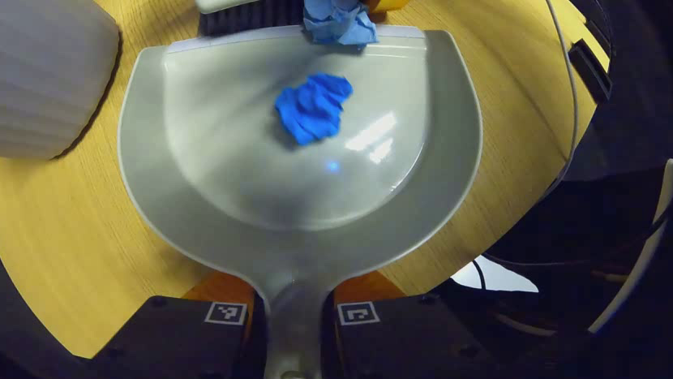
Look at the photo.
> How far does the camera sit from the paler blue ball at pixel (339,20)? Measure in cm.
12.0
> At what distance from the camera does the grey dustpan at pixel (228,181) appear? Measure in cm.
14.6
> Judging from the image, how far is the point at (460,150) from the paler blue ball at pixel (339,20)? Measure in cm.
10.9
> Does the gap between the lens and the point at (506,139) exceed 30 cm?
no
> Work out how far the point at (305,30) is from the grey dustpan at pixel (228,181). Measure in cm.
12.3
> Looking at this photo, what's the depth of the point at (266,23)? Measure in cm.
13.3
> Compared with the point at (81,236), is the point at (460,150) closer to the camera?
yes
